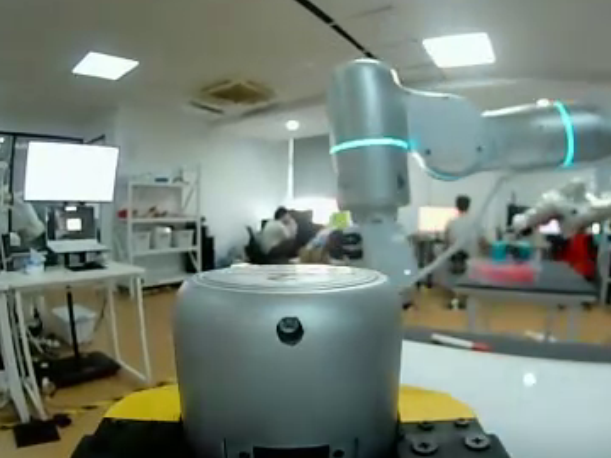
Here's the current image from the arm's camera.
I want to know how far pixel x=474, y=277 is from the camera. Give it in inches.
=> About 64in from the camera.
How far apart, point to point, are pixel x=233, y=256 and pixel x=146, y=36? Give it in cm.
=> About 389cm apart.
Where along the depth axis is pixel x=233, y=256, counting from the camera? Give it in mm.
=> It's about 5865mm away.
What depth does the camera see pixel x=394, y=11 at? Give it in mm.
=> Maybe 2376mm.
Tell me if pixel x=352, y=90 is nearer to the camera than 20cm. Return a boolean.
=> False
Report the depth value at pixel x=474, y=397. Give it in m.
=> The depth is 0.48m.
